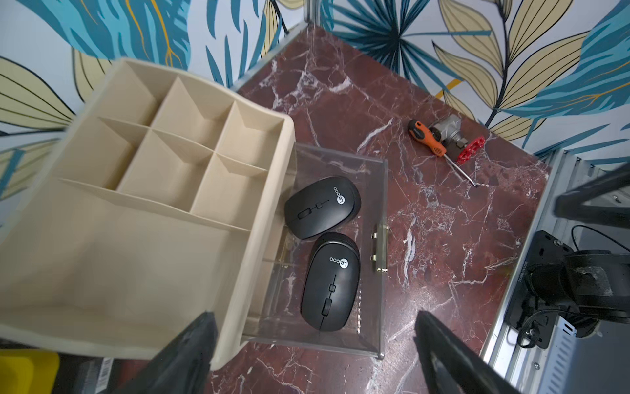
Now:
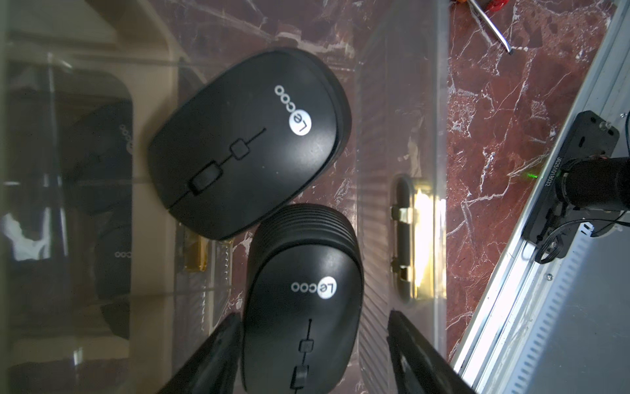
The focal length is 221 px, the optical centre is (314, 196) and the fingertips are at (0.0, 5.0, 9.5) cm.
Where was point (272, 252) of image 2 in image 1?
[323, 245]
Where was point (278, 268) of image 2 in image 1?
[324, 250]
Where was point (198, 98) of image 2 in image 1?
[305, 188]
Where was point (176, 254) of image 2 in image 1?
[279, 246]
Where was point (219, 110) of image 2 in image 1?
[314, 192]
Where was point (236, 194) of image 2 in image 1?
[314, 220]
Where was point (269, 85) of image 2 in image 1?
[331, 186]
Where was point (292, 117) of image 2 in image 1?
[338, 197]
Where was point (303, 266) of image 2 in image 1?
[335, 251]
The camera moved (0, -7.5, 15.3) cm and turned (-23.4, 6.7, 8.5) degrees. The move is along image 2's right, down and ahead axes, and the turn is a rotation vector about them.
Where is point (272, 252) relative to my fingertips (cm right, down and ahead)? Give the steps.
Match in image 1: (323, 245)
Lens distortion: small
Without the rotation = (323, 245) rotated by (23.4, -6.7, -8.5) degrees = (297, 154)
Shift in y = 154 - 252 = -98 px
Pixels from centre = 154 - 196 = -42 px
Depth = (focal length × move down - pixels from centre × move ahead) / shift = (221 × (-7.5) - (-42) × 15.3) / (-98) = (-1657.5 - (-642.6)) / (-98) = -1014.9 / (-98) = 10.4 cm
Right of the camera = (x - centre x) × depth / focal length = (272 - 314) × 10.4 / 221 = -2.0 cm
Down from the camera = (y - centre y) × depth / focal length = (252 - 196) × 10.4 / 221 = 2.6 cm
Offset = (right, down, depth) - fingertips = (-2.0, 2.6, 10.4) - (0.0, 5.0, 9.5) = (-2.0, -2.4, 0.9) cm
Between the fingers? no
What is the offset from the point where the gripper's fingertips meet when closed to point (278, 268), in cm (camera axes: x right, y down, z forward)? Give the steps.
Match in image 1: (324, 250)
Lens distortion: small
Without the rotation = (324, 250) rotated by (23.4, -6.7, -8.5) degrees = (299, 158)
Shift in y = 158 - 268 = -110 px
Pixels from centre = 158 - 196 = -38 px
Depth = (focal length × move down - pixels from centre × move ahead) / shift = (221 × (-7.5) - (-38) × 15.3) / (-110) = (-1657.5 - (-581.4)) / (-110) = -1076.1 / (-110) = 9.8 cm
Right of the camera ≈ -1.6 cm
Down from the camera ≈ 3.0 cm
Offset = (right, down, depth) - fingertips = (-1.6, 3.0, 9.8) - (0.0, 5.0, 9.5) = (-1.6, -2.0, 0.3) cm
Between the fingers? maybe
